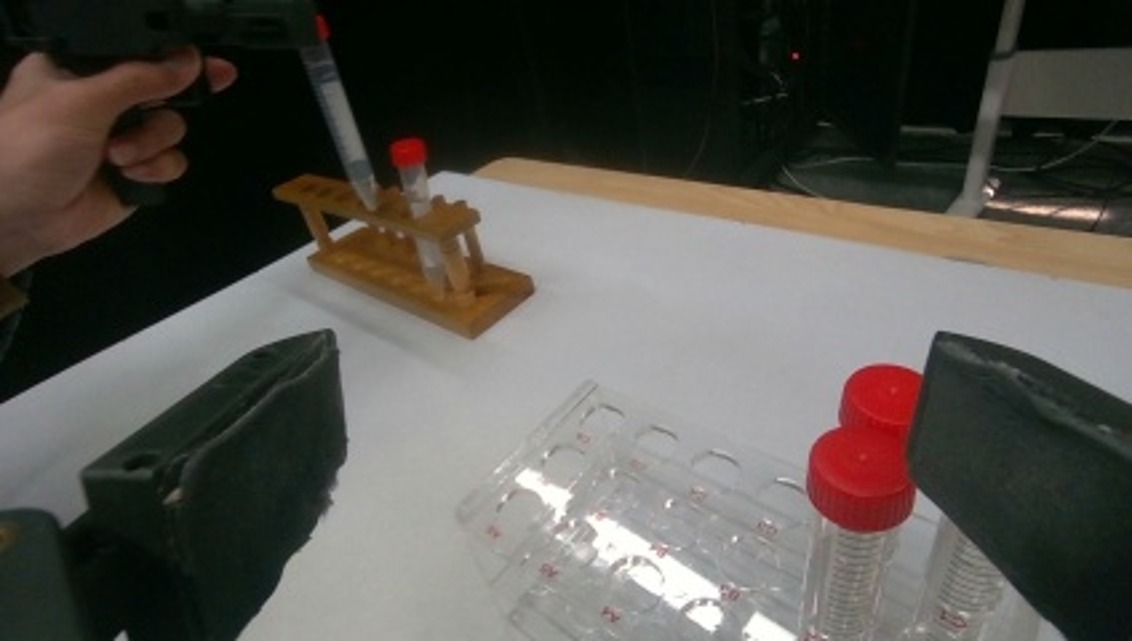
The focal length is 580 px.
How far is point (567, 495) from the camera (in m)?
0.199
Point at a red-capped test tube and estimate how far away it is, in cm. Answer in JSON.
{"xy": [407, 150], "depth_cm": 36.4}
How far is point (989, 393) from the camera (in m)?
0.072
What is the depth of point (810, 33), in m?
1.884
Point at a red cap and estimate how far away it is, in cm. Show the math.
Pixel: (858, 482)
Edges: (861, 431), (861, 530)
Span in pixels = 530 − 431 = 99 px
Physical span ≈ 2.1 cm
Depth = focal length × physical span / span in pixels = 580 × 2.1 / 99 = 12.3 cm
